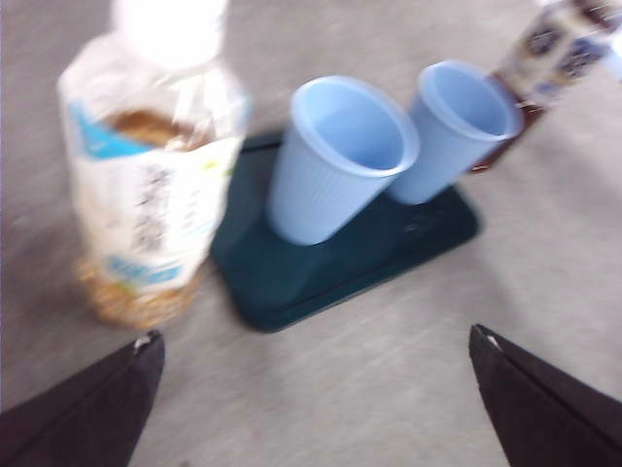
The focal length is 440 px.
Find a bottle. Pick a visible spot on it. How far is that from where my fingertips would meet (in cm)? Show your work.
Where the fingertips would meet: at (321, 340), depth ≈ 12.3 cm
Bottle: at (569, 38), depth ≈ 36.1 cm
Ahead = object depth - fingertip depth = 36.1 - 12.3 = 23.8 cm
Right of the fingertips ≈ 20.3 cm
Down from the fingertips ≈ -19.0 cm
Distance = sqrt(ahead^2 + right^2 + down^2) = sqrt(23.8^2 + 20.3^2 + (-19.0)^2) = 36.6 cm
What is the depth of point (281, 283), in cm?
33.1
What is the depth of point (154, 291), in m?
0.237
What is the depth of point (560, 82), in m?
0.385
